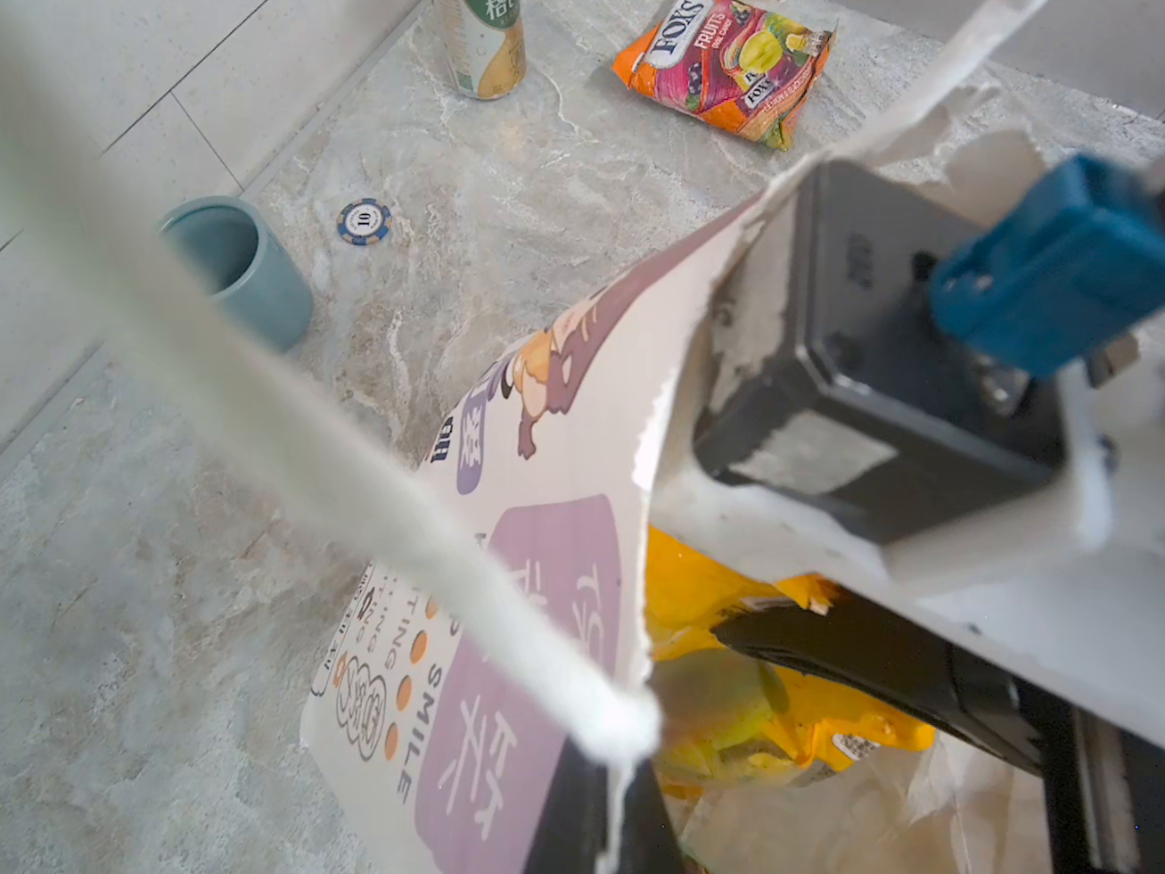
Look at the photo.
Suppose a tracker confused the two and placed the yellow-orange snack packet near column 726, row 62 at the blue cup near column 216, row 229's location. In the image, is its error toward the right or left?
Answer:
left
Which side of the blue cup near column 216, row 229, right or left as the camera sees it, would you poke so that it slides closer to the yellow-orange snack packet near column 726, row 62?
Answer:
left
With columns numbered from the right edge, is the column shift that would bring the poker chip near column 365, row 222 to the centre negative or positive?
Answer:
negative
